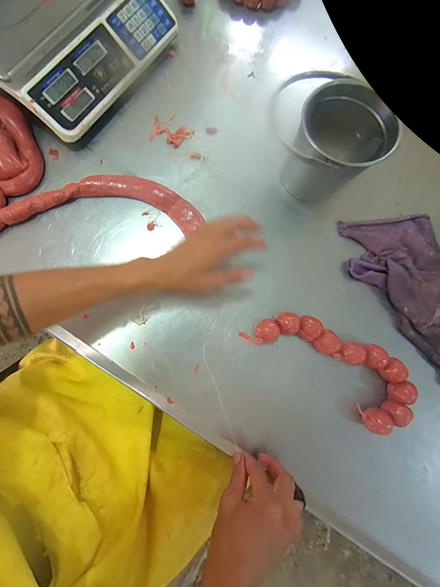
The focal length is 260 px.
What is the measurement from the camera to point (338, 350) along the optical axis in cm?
42.2

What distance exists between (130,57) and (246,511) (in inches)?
27.51

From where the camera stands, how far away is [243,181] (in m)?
0.457

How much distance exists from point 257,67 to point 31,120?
17.62 inches

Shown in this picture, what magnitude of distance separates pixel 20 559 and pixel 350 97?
65.3cm

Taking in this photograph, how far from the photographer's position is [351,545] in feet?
4.135

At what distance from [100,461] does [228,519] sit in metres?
0.174

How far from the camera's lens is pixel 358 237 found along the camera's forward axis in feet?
1.528

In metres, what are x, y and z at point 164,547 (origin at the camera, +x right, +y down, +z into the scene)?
(-0.076, 0.325, 0.373)

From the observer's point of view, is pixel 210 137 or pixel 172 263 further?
pixel 210 137

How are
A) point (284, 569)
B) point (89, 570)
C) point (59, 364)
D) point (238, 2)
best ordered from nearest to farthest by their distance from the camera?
point (89, 570) → point (59, 364) → point (238, 2) → point (284, 569)

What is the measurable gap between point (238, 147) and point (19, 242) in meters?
0.429

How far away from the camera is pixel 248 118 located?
0.470 metres

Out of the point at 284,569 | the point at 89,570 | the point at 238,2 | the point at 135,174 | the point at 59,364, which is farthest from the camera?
the point at 284,569

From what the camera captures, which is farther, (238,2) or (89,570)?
(238,2)

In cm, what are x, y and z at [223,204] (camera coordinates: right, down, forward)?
(0.4, -16.5, 45.7)

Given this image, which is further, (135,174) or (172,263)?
(135,174)

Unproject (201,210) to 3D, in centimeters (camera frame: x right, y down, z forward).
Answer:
(-3.5, -15.3, 45.2)

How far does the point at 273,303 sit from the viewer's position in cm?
45.5

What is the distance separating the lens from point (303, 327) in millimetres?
421

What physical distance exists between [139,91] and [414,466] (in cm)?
79.1

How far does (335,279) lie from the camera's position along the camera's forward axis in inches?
18.65

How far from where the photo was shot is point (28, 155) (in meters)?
0.405
